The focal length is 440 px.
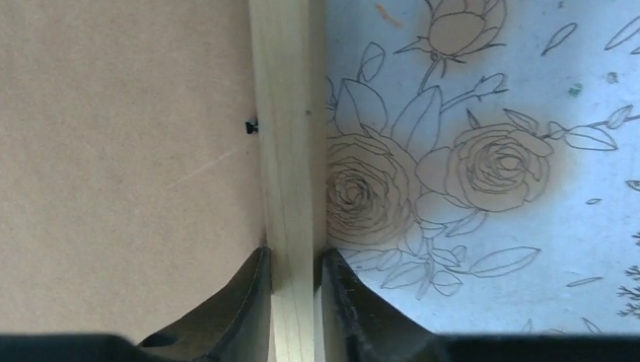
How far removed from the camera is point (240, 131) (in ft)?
0.442

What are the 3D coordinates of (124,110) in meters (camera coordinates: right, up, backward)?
(-0.066, 0.024, -0.145)

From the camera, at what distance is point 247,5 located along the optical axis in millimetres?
119

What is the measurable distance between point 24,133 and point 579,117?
186 mm

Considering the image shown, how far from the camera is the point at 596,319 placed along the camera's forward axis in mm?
131

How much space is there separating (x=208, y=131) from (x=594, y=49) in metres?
0.105

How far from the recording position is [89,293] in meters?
0.192

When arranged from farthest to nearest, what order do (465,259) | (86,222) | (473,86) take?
(86,222) → (465,259) → (473,86)

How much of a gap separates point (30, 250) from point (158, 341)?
16.3 centimetres

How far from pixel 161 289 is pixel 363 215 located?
0.093 meters

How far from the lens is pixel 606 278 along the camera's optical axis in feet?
0.412

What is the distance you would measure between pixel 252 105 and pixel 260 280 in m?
0.051

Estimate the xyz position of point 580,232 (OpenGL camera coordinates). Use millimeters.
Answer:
(71, -14, -122)

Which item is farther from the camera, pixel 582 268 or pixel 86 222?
pixel 86 222

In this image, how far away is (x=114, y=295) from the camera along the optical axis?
18.7cm

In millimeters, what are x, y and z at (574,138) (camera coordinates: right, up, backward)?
(64, 11, -113)

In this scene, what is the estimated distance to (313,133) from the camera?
0.122 meters

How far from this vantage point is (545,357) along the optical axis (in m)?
0.033

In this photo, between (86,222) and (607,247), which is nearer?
(607,247)

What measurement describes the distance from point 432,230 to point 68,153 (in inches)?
5.30

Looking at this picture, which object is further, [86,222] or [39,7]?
[86,222]

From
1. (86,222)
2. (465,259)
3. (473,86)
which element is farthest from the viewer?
(86,222)

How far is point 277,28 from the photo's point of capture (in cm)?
11.2
